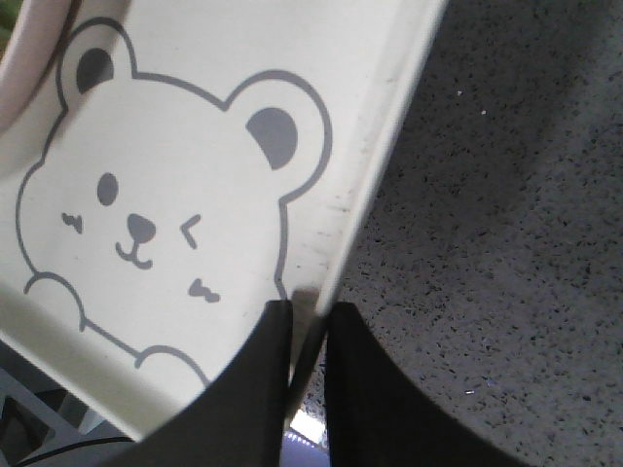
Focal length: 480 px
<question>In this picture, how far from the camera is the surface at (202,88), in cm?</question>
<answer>Close to 13.5 cm.</answer>
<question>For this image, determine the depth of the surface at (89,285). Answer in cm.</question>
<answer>It's roughly 15.4 cm from the lens.</answer>
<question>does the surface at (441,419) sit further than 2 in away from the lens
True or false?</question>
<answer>True</answer>
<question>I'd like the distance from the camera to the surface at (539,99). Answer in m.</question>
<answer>It's about 0.233 m away.</answer>
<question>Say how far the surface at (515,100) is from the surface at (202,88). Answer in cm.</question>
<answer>Straight line: 16.6 cm.</answer>
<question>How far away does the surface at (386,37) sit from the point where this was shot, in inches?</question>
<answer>I'd say 4.6 in.</answer>
